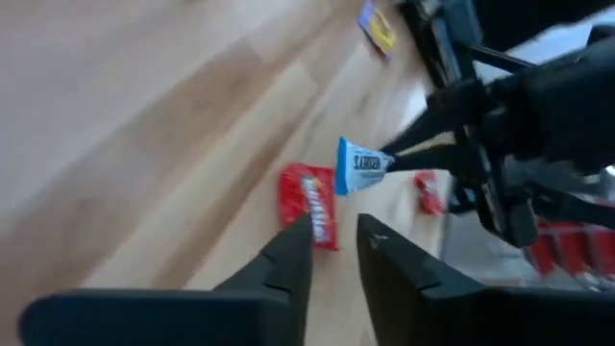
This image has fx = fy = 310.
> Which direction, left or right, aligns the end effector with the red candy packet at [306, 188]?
Left.
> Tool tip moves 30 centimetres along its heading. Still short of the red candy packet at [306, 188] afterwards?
No.
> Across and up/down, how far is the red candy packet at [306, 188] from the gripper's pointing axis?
1.4 centimetres to the left and 4.4 centimetres down.
